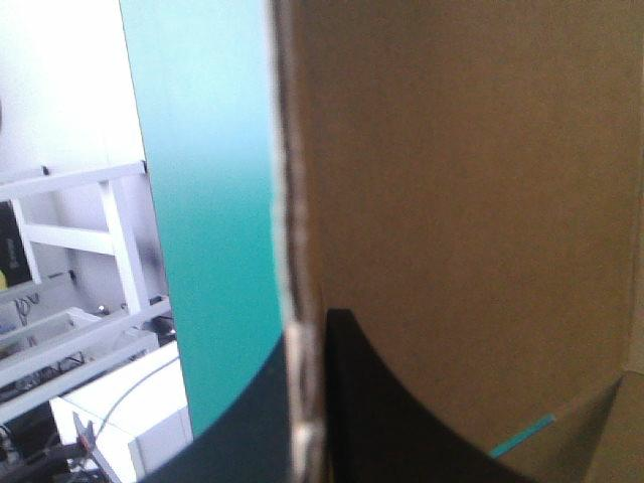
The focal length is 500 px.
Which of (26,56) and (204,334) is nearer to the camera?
(204,334)

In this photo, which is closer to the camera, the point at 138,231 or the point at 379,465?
the point at 379,465

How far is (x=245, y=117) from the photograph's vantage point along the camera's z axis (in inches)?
15.37

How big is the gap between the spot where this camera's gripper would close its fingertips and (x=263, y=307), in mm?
322

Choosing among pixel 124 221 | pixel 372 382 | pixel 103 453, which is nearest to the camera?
pixel 372 382

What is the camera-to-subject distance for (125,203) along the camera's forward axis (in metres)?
2.008

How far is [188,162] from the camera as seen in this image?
45.1 cm

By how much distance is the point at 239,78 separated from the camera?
0.384 metres

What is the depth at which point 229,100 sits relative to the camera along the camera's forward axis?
0.397 metres

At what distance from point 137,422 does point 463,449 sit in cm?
130.0

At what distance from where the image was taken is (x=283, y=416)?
0.074 metres

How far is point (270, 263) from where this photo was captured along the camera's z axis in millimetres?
414

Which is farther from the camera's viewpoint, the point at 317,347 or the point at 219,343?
the point at 219,343

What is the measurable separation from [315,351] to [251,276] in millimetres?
343

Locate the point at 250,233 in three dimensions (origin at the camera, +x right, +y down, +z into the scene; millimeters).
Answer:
(-58, 15, 422)

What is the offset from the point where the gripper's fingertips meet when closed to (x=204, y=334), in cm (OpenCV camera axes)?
(-11.6, 8.8, 38.4)

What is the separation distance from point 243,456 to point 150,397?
4.472 feet

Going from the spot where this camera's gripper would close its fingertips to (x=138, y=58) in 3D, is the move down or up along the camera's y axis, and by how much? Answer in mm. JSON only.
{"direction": "up", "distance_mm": 177}

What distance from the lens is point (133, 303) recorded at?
2.031 metres

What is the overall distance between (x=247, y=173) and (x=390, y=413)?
0.343 metres

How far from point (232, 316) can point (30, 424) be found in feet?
6.036

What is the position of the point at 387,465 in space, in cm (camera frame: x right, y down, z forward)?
(0.8, 3.0, 6.1)

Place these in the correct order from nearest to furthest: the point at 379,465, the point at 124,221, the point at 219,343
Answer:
the point at 379,465
the point at 219,343
the point at 124,221

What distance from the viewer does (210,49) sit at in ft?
1.300

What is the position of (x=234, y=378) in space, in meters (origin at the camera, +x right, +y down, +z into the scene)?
(-0.081, 0.159, 0.488)

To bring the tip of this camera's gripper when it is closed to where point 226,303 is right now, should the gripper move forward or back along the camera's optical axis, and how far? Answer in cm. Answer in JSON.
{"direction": "forward", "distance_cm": 34.7}

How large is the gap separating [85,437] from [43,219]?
168.4 centimetres
